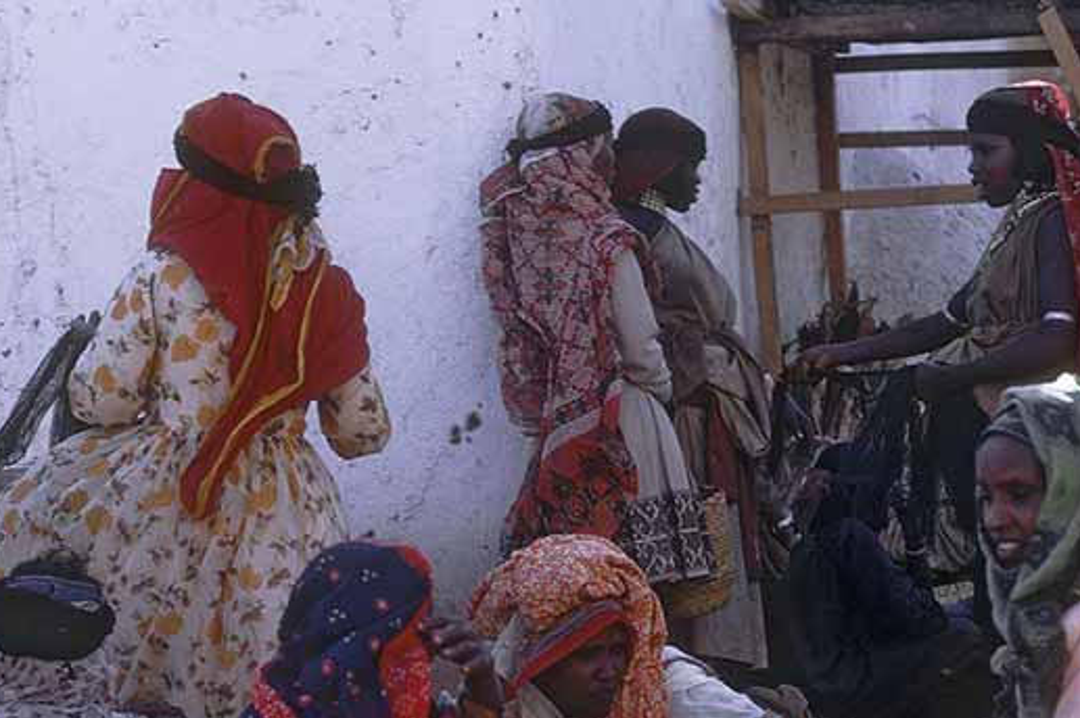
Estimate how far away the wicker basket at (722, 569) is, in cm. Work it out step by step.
Edge pixels: (727, 501), (672, 617)
True span ≈ 37.9 cm
Span in pixels = √((727 - 672)² + (617 - 501)²) = 128 px
Focal length ≈ 2790 px
Distance from the camera = focal length · true span / span in pixels = 2790 · 37.9 / 128 = 826.1 cm
